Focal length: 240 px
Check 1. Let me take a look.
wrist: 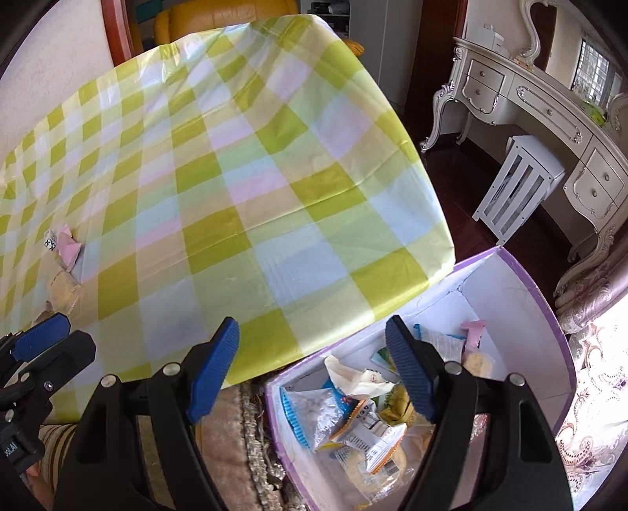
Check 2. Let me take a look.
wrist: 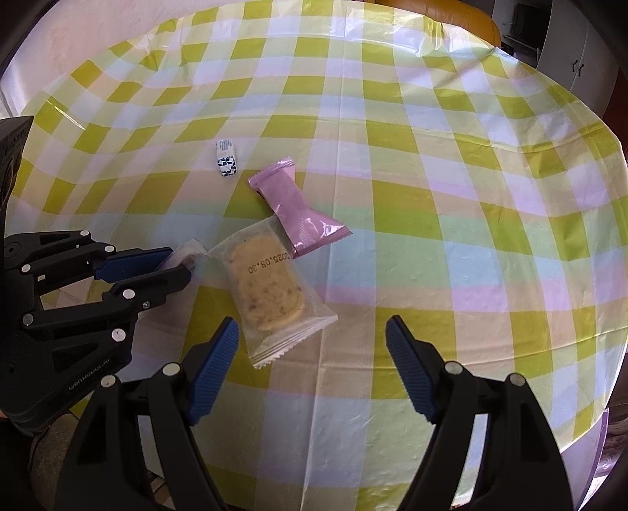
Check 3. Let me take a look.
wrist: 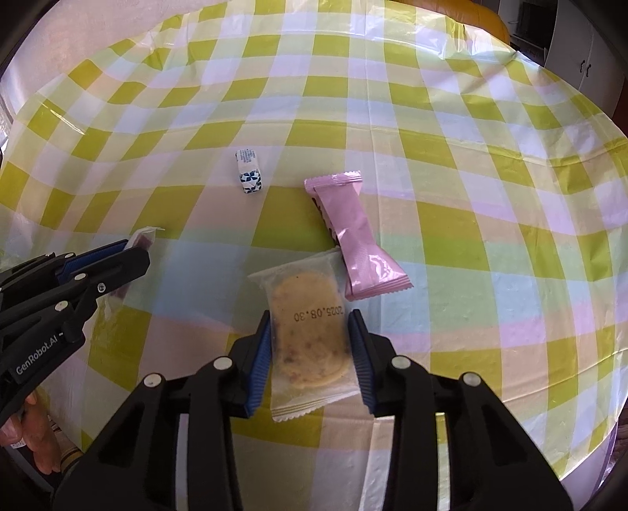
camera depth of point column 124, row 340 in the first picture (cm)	15
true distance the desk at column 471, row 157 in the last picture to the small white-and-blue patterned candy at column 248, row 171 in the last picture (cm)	23
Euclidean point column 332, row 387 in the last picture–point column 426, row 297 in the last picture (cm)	8
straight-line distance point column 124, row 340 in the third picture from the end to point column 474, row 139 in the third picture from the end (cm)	200
